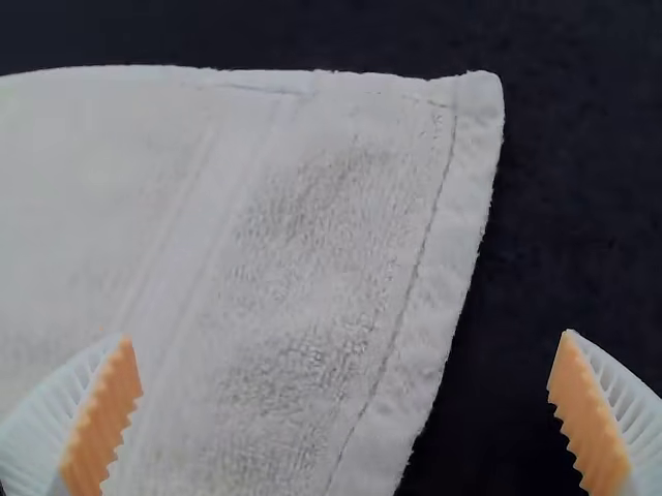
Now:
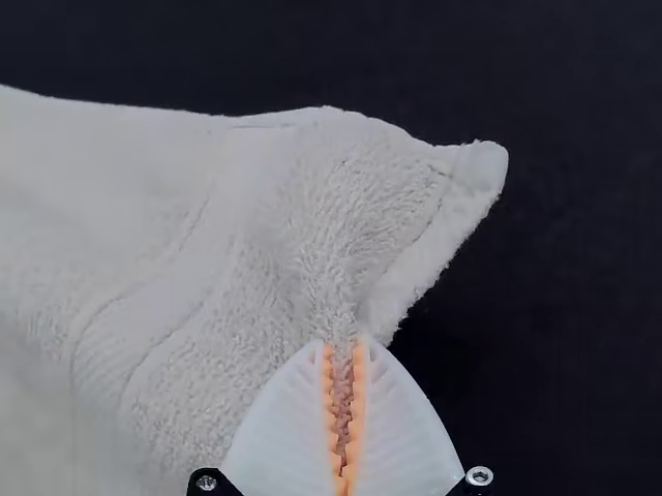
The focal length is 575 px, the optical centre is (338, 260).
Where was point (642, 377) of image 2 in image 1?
out of view
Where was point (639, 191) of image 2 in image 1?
out of view
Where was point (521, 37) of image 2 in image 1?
out of view
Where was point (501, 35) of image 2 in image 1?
out of view
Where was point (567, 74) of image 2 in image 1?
out of view
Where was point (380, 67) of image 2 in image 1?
out of view
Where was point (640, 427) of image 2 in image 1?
out of view
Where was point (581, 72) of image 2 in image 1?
out of view
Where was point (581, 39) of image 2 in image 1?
out of view
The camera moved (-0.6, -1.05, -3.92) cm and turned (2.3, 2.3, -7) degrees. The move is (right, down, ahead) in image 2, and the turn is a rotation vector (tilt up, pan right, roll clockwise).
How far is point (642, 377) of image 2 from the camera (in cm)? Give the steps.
Same point in image 1: out of view, so can't triangulate
Depth by eye ≈ 15.6 cm
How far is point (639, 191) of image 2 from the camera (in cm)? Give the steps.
Same point in image 1: out of view, so can't triangulate
Depth by eye ≈ 18.6 cm
